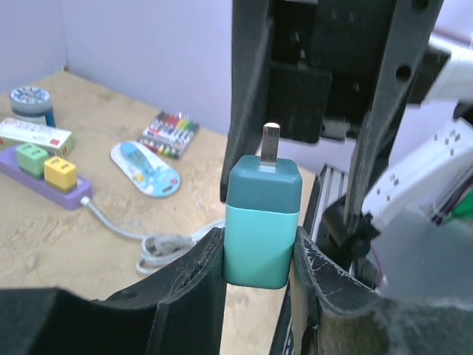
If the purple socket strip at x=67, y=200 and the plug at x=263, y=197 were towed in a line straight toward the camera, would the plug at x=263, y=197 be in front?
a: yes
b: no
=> a
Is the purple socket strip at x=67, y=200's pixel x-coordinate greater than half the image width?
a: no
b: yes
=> a
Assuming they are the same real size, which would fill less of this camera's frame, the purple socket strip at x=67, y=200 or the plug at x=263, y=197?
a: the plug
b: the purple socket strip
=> b
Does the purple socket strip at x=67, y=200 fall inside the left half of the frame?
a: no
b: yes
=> b
